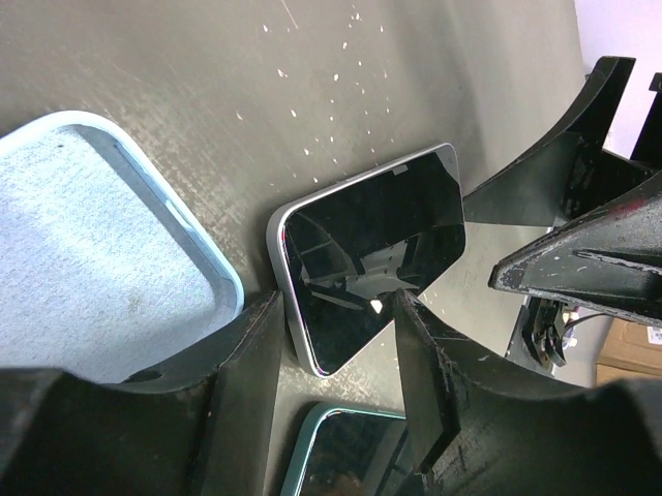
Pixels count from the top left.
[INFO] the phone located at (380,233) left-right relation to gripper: right
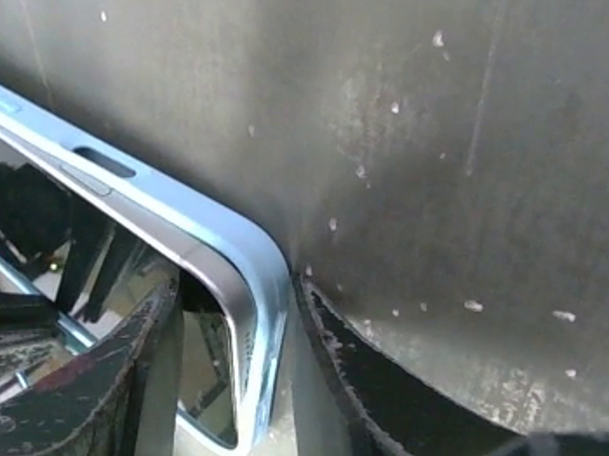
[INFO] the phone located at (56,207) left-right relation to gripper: left
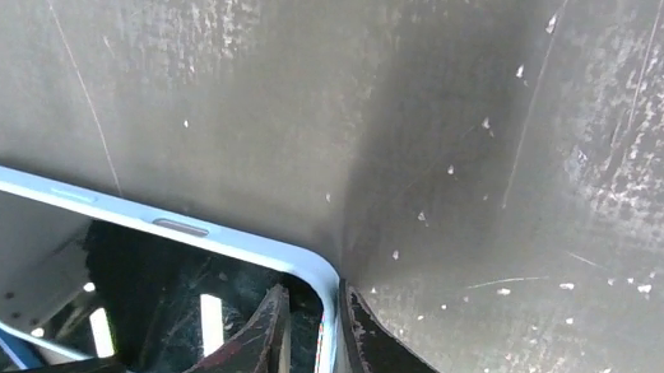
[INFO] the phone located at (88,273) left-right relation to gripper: left
